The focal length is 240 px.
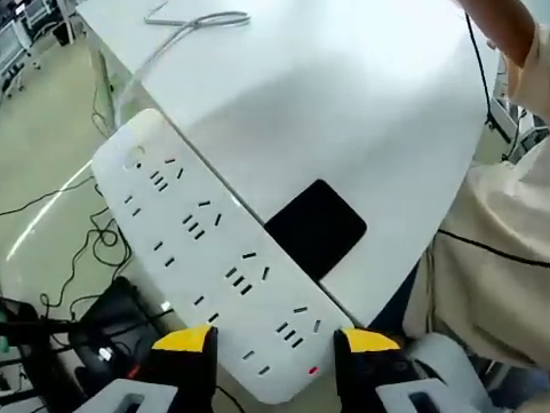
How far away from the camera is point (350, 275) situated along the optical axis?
148 millimetres

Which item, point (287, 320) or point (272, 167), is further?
point (272, 167)

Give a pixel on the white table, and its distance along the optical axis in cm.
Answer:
[348,93], 21.1 cm

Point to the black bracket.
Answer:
[315, 227]

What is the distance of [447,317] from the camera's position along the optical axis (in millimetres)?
251

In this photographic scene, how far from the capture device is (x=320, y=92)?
20.7cm

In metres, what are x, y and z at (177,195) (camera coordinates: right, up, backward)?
(-0.062, 0.008, -0.144)

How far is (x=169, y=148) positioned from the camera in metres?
0.155

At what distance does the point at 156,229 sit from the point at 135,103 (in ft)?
0.490

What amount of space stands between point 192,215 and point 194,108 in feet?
0.346

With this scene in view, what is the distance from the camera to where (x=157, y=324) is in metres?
0.734

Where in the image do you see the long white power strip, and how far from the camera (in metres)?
(209, 248), 0.133 metres

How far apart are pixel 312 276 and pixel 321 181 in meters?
0.067

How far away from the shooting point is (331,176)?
6.80 inches

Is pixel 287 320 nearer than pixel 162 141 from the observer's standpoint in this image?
Yes

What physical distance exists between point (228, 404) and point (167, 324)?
1.293 ft

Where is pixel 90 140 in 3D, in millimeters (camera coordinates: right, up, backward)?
(-1040, 393, -1031)

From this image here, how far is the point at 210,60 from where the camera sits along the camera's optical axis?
21.8cm

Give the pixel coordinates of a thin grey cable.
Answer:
(194, 24)

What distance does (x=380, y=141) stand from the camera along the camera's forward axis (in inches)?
7.52
